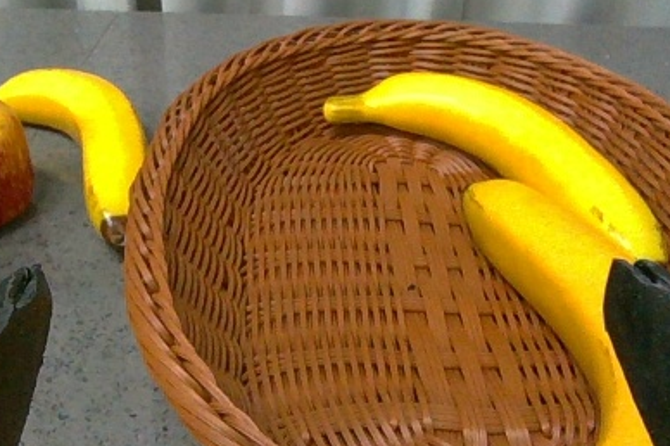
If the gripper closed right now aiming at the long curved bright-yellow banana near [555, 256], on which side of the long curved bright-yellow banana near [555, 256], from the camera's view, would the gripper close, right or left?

Left.

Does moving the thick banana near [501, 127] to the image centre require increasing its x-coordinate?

No.

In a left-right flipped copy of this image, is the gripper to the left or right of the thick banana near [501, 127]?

Right.

